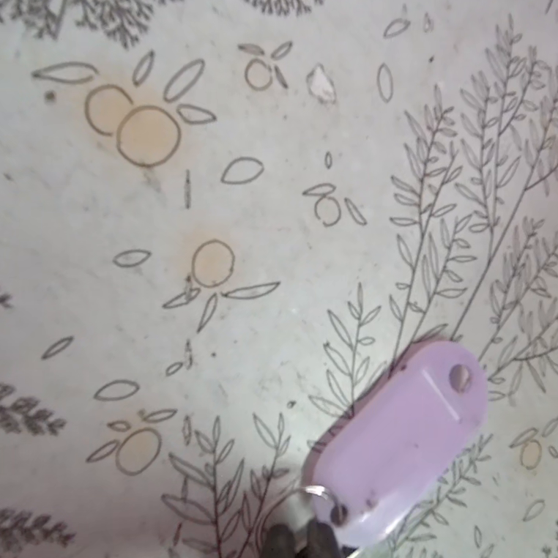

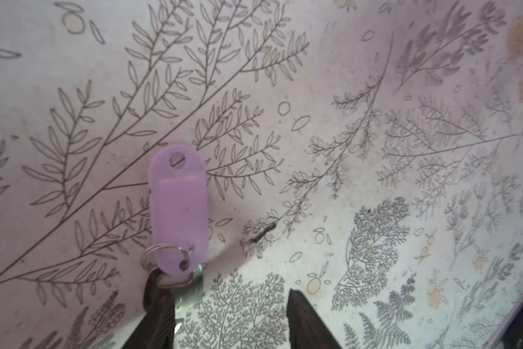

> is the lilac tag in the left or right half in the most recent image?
Left.
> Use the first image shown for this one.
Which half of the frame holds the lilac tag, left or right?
Right.
